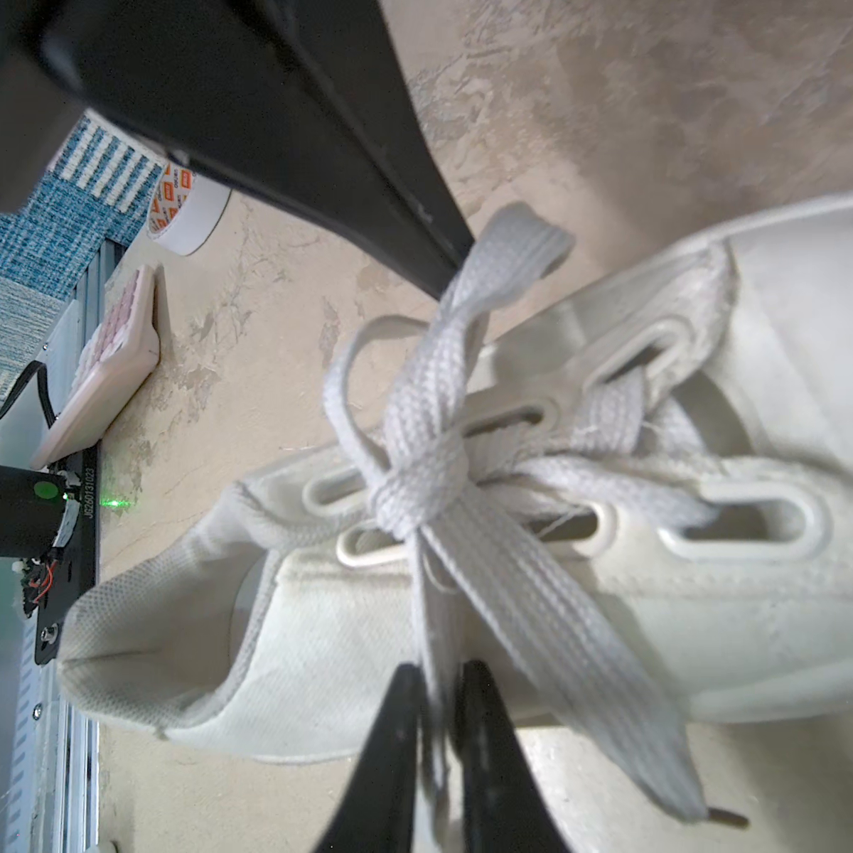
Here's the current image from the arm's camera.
Which way and how far, on each of its three axes, should the hand travel to reach the knot at (416, 490)? A rough figure will do.
0 cm to the left; 4 cm up; 1 cm forward
